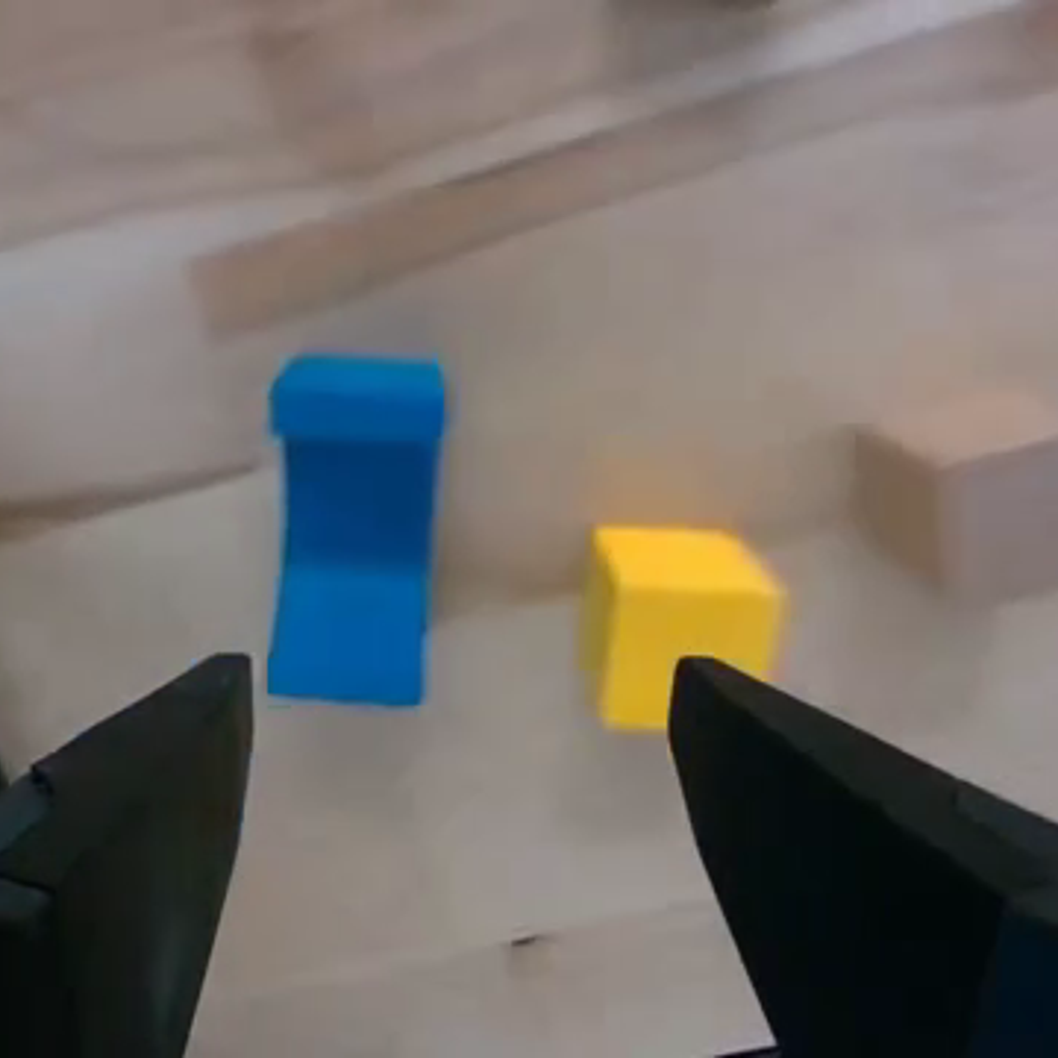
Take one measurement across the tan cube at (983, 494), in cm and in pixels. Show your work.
Real span: about 4.0 cm
Opposite edges: (977, 399), (990, 604)
Span in pixels = sqrt((990 - 977)^2 + (604 - 399)^2) = 205 px
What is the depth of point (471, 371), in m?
0.188
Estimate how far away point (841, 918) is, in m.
0.074
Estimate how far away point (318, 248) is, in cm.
18.1
